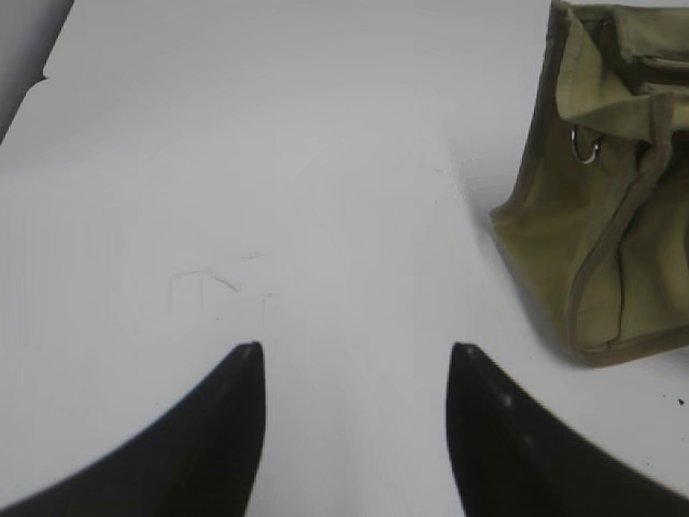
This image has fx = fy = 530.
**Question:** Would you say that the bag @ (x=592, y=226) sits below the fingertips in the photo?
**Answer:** No.

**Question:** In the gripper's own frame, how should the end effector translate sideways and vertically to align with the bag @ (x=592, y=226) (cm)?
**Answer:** You'd move 14 cm right and 3 cm down.

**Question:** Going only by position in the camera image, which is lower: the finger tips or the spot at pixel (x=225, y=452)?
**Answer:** The spot at pixel (x=225, y=452) is lower in the camera image.

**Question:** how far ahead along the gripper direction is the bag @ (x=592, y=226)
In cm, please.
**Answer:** 19 cm from the fingertips.

